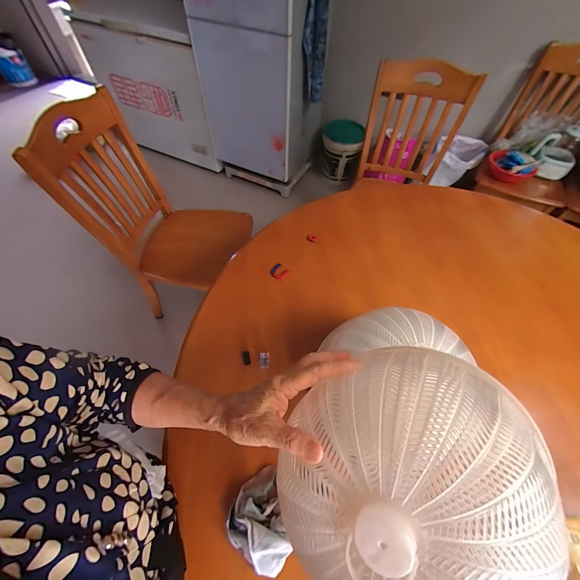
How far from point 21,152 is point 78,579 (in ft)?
2.89

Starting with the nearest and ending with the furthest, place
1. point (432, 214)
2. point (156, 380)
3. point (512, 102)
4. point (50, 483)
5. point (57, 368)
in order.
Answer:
point (50, 483) < point (57, 368) < point (156, 380) < point (432, 214) < point (512, 102)

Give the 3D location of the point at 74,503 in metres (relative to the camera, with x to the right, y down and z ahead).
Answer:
(-0.179, 0.177, 0.224)

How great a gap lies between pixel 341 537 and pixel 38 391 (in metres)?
0.28

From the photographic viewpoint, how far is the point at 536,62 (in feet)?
4.47

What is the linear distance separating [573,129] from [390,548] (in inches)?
78.50

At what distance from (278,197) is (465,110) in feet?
3.94

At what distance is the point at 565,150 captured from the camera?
1397mm

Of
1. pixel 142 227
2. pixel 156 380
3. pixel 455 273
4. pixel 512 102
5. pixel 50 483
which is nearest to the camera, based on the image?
pixel 50 483

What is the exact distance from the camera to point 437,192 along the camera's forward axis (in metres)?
0.87

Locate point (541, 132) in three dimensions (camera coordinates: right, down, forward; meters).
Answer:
(1.369, -0.855, 1.467)

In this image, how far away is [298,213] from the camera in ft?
2.54

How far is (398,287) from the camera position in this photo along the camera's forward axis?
65.9 cm

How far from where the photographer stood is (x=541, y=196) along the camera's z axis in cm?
149.1

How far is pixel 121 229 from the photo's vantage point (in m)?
1.02

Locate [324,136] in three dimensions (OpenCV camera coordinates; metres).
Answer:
(0.245, -1.084, 1.906)

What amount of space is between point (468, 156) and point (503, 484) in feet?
6.68

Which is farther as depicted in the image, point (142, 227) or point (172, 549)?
point (142, 227)

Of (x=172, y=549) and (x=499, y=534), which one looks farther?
(x=172, y=549)

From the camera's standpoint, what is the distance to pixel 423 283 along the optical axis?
2.208 feet

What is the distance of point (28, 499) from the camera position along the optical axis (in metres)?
0.20

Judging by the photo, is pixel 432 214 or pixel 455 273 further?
pixel 432 214

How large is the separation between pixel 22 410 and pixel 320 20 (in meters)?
1.76
